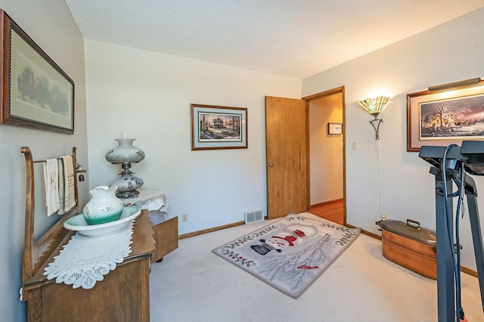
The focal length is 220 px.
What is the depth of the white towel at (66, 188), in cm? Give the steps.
Edge pixels: (67, 155), (66, 212)
Physical size: about 35.4 cm
Size in pixels = sqrt((67 - 66)^2 + (212 - 155)^2) = 57 px
Depth = focal length * physical size / size in pixels = 220 * 35.4 / 57 = 136.6 cm
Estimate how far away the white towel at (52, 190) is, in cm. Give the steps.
Edge pixels: (50, 159), (52, 213)
Physical size: about 29.6 cm
Size in pixels = sqrt((52 - 50)^2 + (213 - 159)^2) = 54 px
Depth = focal length * physical size / size in pixels = 220 * 29.6 / 54 = 120.6 cm
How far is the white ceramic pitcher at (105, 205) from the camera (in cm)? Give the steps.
Edge pixels: (83, 208), (123, 208)
Physical size: about 23.4 cm
Size in pixels = 123 - 83 = 40 px
Depth = focal length * physical size / size in pixels = 220 * 23.4 / 40 = 128.7 cm
